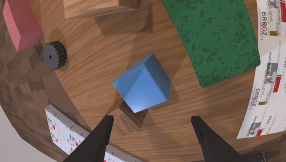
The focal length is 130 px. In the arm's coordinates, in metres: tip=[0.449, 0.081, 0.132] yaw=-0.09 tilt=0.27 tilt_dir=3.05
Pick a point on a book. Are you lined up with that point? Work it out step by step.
Book: pixel (75, 135)
Going straight down, the gripper lands at: (160, 97)
Error right in the picture ≈ -0.152 m
Error up in the picture ≈ -0.116 m
Picture right, in the arm's axes = (cos(yaw), sin(yaw)) = (cos(-0.09), sin(-0.09)) = (0.996, -0.090)
Picture up, in the arm's axes = (-sin(yaw), cos(yaw)) = (0.090, 0.996)
Move = error right × picture right + error up × picture up = -0.152 × (0.996, -0.090) + (-0.116) × (0.090, 0.996) = (-0.162, -0.102) m
Goal = tip + move = (0.449, 0.081) + (-0.162, -0.102) = (0.287, -0.021) m
Distance to move = √((-0.162)² + (-0.102)²) = 0.191 m
Lined up (within 0.02 m)? 0.191 ≥ 0.02, so no
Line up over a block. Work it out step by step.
Block: pixel (125, 118)
Going straight down, the gripper lands at: (160, 97)
Error right in the picture ≈ -0.030 m
Error up in the picture ≈ -0.012 m
Picture right, in the arm's axes = (cos(yaw), sin(yaw)) = (cos(-0.09), sin(-0.09)) = (0.996, -0.090)
Picture up, in the arm's axes = (-sin(yaw), cos(yaw)) = (0.090, 0.996)
Move = error right × picture right + error up × picture up = -0.030 × (0.996, -0.090) + (-0.012) × (0.090, 0.996) = (-0.031, -0.009) m
Goal = tip + move = (0.449, 0.081) + (-0.031, -0.009) = (0.418, 0.072) m
Distance to move = √((-0.031)² + (-0.009)²) = 0.032 m
Already lined up (within 0.02 m)? 0.032 ≥ 0.02, so no
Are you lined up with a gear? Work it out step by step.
Gear: pixel (55, 55)
Going straight down, the gripper lands at: (160, 97)
Error right in the picture ≈ -0.143 m
Error up in the picture ≈ 0.046 m
Picture right, in the arm's axes = (cos(yaw), sin(yaw)) = (cos(-0.09), sin(-0.09)) = (0.996, -0.090)
Picture up, in the arm's axes = (-sin(yaw), cos(yaw)) = (0.090, 0.996)
Move = error right × picture right + error up × picture up = -0.143 × (0.996, -0.090) + 0.046 × (0.090, 0.996) = (-0.138, 0.059) m
Goal = tip + move = (0.449, 0.081) + (-0.138, 0.059) = (0.311, 0.140) m
Distance to move = √((-0.138)² + 0.059²) = 0.150 m
Lined up (within 0.02 m)? 0.150 ≥ 0.02, so no
